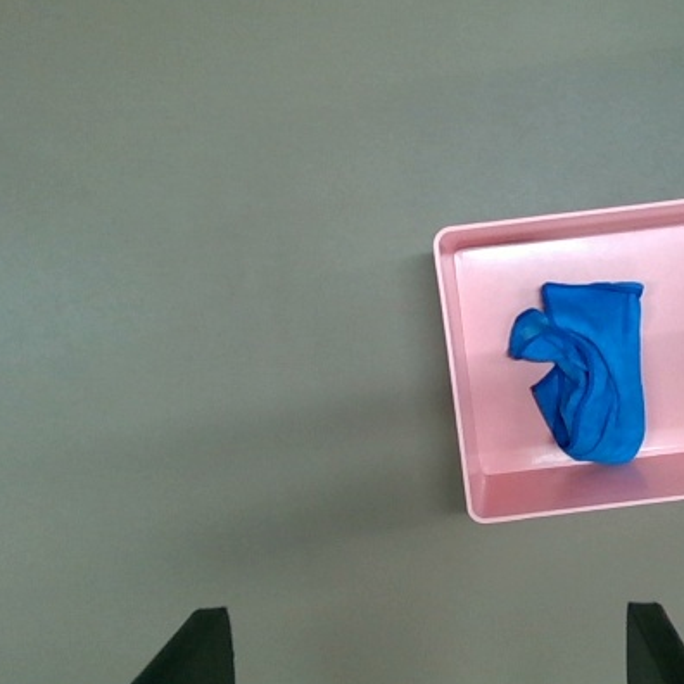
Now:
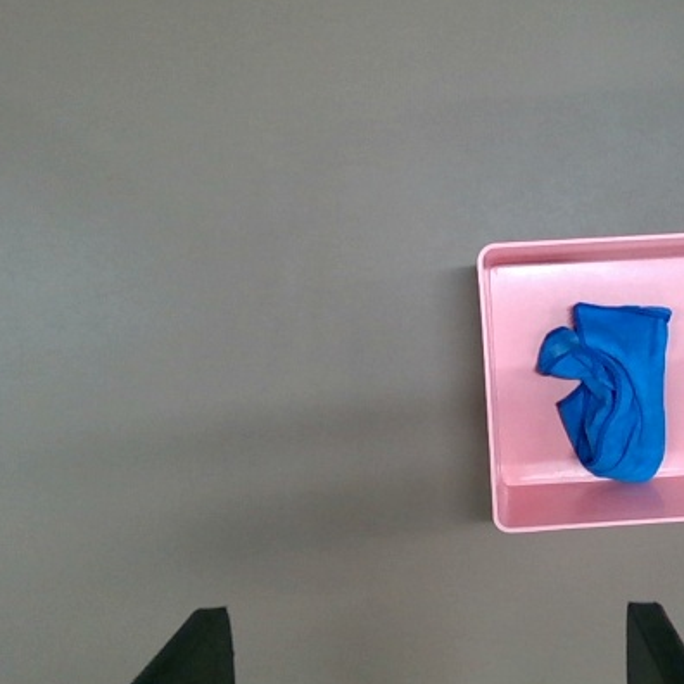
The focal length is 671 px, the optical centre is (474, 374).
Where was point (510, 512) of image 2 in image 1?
[487, 502]
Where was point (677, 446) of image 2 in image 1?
[658, 424]
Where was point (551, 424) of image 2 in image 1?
[527, 408]
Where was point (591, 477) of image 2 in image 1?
[571, 461]
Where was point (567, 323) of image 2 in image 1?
[536, 305]
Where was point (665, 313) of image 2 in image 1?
[637, 288]
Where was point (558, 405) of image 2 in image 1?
[533, 389]
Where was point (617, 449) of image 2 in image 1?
[594, 432]
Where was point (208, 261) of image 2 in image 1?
[163, 262]
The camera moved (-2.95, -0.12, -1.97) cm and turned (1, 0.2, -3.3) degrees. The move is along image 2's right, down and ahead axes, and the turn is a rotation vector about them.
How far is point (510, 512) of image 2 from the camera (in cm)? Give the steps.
In image 1: (487, 502)
Lens distortion: small
Without the rotation = (487, 502) rotated by (-1, -0.2, 3.3) degrees = (477, 515)
Parallax in x = 477 − 510 = -33 px
Pixels from centre = 477 − 474 = 3 px
Depth = (focal length × move right − pixels from centre × move ahead) ÷ parallax = (671 × (-2.95) − 3 × (-1.97)) ÷ (-33) = (-1979.45 − (-5.91)) ÷ (-33) = -1973.54 ÷ (-33) = 59.8 cm
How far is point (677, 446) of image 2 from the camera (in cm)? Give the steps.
In image 1: (658, 424)
Lens distortion: small
Without the rotation = (658, 424) rotated by (-1, -0.2, 3.3) degrees = (652, 446)
Parallax in x = 652 − 677 = -25 px
Pixels from centre = 652 − 474 = 178 px
Depth = (focal length × move right − pixels from centre × move ahead) ÷ parallax = (671 × (-2.95) − 178 × (-1.97)) ÷ (-25) = (-1979.45 − (-350.66)) ÷ (-25) = -1628.79 ÷ (-25) = 65.2 cm
